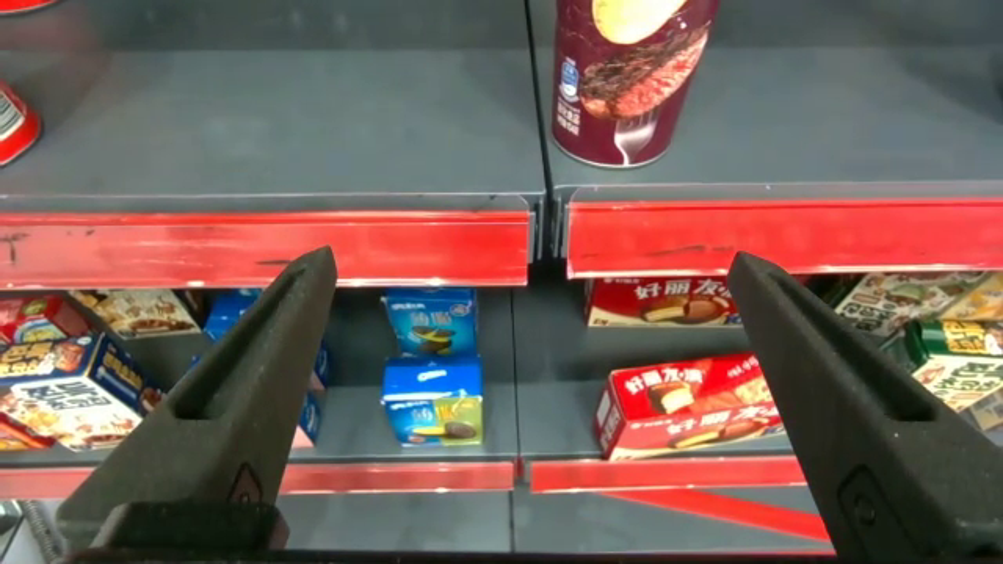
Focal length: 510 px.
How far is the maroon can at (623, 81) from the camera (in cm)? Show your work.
True span ≈ 6.2 cm
Edge pixels: (555, 79), (688, 84)
Span in the image = √((688 − 555)² + (84 − 79)²) = 133 px
Distance = focal length × true span / span in the image = 510 × 6.2 / 133 = 23.8 cm
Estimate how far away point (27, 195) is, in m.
0.254
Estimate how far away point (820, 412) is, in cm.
8.9
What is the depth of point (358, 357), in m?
0.634
